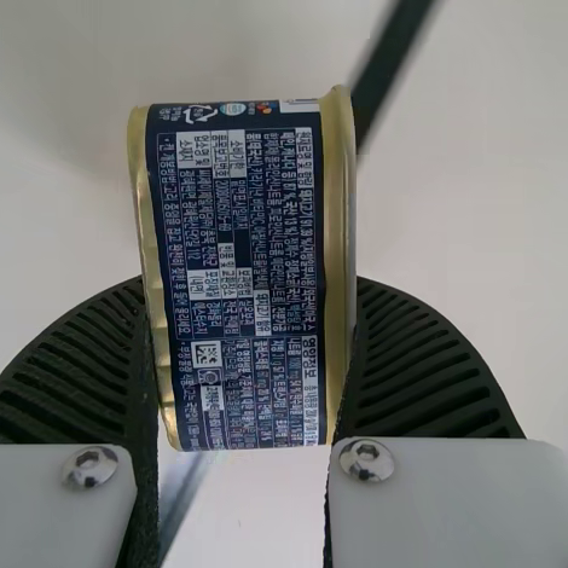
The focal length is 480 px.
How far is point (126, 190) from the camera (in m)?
0.184
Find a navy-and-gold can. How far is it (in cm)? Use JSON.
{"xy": [242, 184], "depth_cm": 9.6}
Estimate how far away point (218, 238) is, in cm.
9.9
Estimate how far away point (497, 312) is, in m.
0.281
